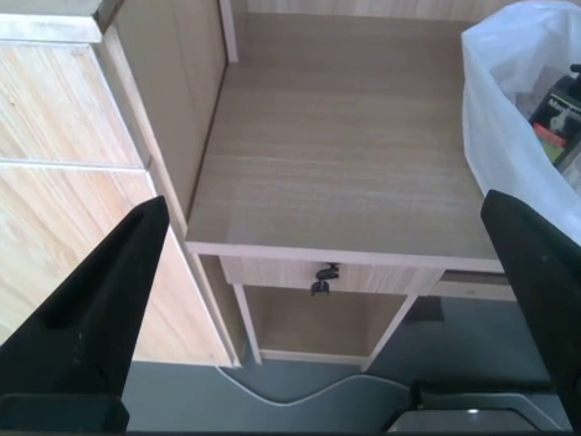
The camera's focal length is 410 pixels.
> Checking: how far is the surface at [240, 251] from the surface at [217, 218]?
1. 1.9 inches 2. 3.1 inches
1
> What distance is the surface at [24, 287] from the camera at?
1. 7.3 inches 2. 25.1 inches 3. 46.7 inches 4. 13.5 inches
2
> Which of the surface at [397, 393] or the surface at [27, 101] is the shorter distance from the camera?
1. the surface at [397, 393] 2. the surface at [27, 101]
2
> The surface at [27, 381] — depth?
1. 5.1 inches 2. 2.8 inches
2
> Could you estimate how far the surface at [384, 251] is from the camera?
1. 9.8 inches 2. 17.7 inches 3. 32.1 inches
2
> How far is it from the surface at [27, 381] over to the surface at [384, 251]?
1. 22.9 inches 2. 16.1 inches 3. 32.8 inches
2
